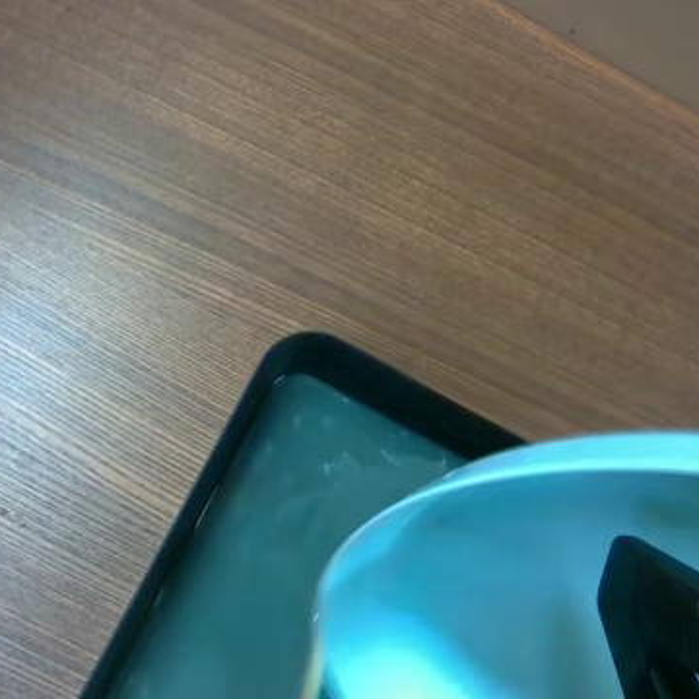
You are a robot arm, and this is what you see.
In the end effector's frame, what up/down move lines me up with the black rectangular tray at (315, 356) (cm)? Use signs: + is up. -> -5.9
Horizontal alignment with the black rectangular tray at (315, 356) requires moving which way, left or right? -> right
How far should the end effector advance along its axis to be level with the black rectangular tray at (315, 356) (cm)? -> 19.2
